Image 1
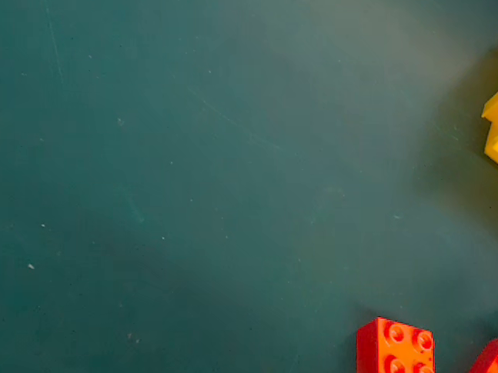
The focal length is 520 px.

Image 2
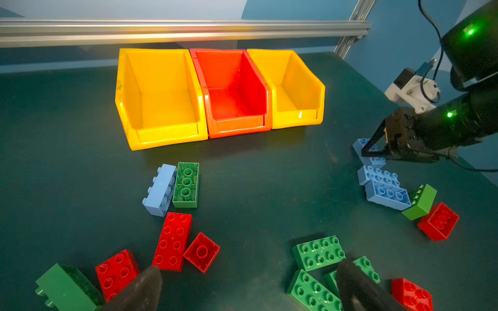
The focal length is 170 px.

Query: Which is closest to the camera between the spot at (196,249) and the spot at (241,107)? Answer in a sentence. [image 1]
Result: For the spot at (196,249) versus the spot at (241,107), closer to the camera is the spot at (196,249).
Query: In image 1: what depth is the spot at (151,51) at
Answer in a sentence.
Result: Looking through the camera, the spot at (151,51) is about 28.1 centimeters away.
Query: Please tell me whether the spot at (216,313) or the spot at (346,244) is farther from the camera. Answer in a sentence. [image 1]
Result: Of the spot at (216,313) and the spot at (346,244), the one farther from the camera is the spot at (346,244).
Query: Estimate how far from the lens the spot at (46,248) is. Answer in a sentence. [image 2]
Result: The spot at (46,248) lies at roughly 20.5 centimeters from the camera.
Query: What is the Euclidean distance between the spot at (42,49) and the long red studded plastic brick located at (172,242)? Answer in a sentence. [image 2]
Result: The distance from the spot at (42,49) to the long red studded plastic brick located at (172,242) is 45.6 centimeters.
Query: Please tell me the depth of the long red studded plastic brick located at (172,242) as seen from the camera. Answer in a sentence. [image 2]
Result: The distance from the camera to the long red studded plastic brick located at (172,242) comes out to 21.1 centimeters.
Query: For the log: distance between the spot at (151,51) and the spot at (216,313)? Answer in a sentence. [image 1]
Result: The segment joining the spot at (151,51) and the spot at (216,313) has a length of 13.4 centimeters.
